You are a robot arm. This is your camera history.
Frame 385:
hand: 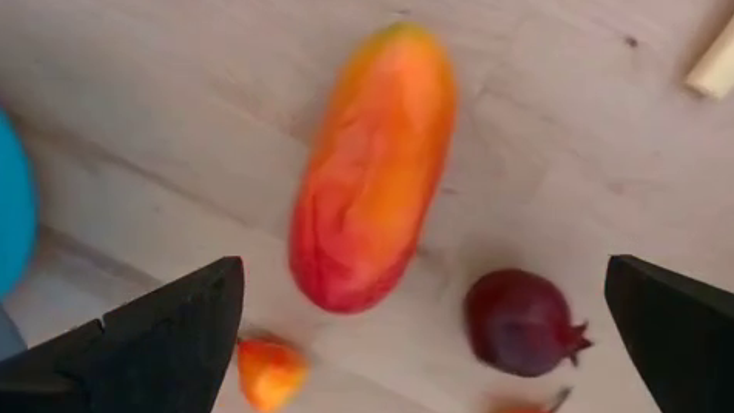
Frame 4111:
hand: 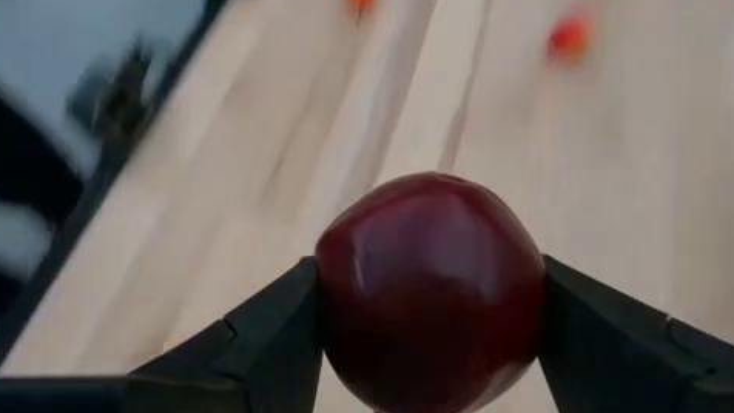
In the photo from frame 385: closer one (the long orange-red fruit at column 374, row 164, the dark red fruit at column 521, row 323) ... long orange-red fruit
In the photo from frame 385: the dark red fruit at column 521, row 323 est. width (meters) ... 0.044
